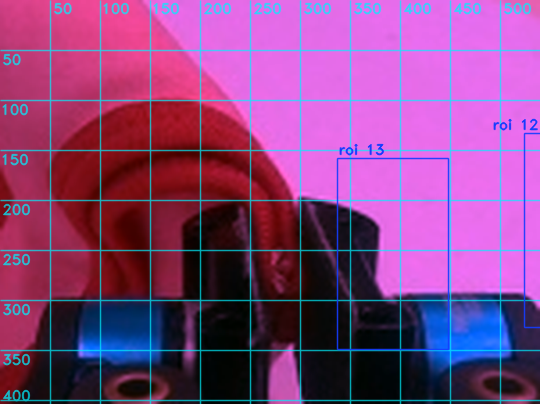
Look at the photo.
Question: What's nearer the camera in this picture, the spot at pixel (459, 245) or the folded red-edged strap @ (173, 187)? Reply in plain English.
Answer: The folded red-edged strap @ (173, 187) is closer.

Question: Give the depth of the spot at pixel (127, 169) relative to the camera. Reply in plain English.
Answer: Depth: 0.12 metres.

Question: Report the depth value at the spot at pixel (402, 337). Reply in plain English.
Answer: Roughly 0.08 metres from the viewpoint.

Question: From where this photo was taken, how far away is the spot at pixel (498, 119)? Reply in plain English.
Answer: Maybe 0.29 metres.

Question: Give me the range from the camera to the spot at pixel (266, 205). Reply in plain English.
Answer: 0.12 metres from the camera.

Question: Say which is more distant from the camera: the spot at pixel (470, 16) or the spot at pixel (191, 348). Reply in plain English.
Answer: The spot at pixel (470, 16) lies farther out.

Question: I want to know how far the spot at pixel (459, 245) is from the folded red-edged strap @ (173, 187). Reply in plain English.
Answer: Somewhere around 0.14 metres.

